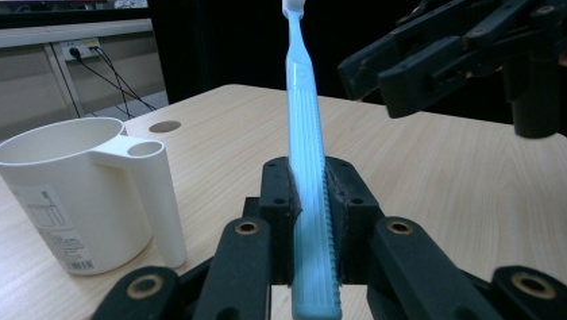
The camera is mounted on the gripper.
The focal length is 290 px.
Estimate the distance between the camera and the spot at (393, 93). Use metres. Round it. 0.14 meters
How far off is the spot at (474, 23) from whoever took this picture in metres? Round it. 0.18 meters
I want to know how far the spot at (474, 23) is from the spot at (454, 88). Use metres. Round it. 0.07 meters
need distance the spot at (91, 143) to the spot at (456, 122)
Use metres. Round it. 0.47 meters
